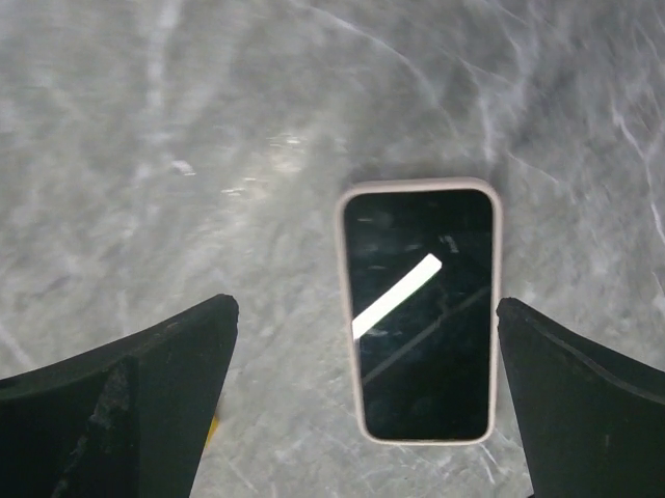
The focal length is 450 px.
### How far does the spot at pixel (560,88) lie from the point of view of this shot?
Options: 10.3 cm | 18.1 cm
18.1 cm

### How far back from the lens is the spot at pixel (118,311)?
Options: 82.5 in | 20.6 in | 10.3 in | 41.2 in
10.3 in

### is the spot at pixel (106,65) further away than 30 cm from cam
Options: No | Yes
No

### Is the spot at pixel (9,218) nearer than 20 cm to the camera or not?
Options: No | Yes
No

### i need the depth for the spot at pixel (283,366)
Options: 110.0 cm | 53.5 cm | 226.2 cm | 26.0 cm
26.0 cm

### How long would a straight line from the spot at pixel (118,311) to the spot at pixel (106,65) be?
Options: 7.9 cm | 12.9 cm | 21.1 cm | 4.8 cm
12.9 cm

